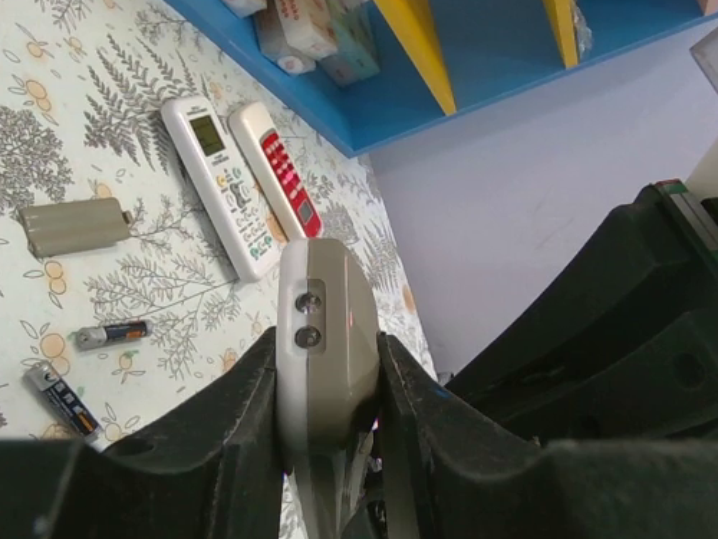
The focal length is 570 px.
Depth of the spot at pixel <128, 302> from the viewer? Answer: The spot at pixel <128, 302> sits about 29.7 centimeters away.
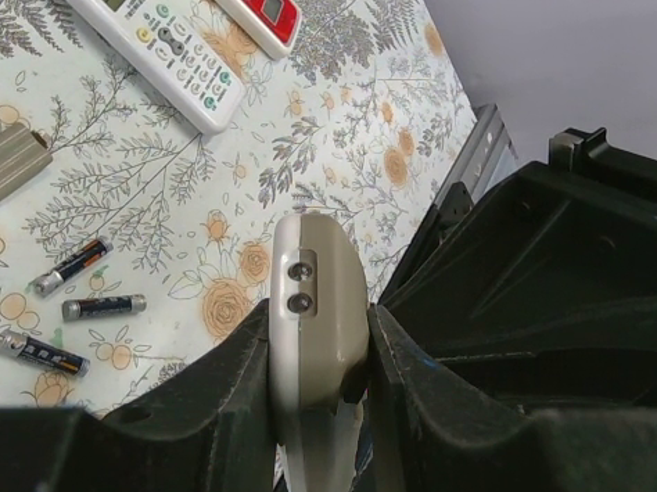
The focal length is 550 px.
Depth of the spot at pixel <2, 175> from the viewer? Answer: The spot at pixel <2, 175> sits about 25.6 centimeters away.
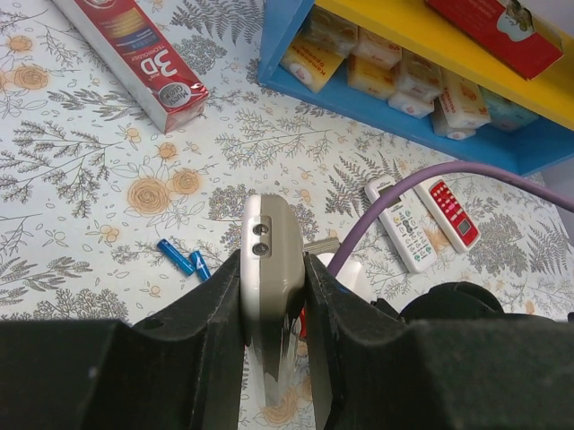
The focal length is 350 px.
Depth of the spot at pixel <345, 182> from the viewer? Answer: The spot at pixel <345, 182> sits about 46.0 centimeters away.
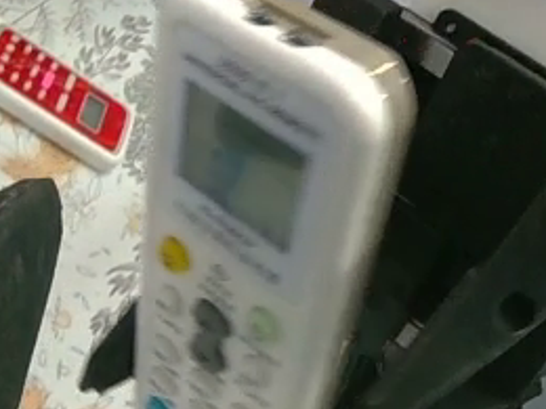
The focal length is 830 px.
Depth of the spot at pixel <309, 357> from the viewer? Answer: The spot at pixel <309, 357> sits about 15.6 centimeters away.
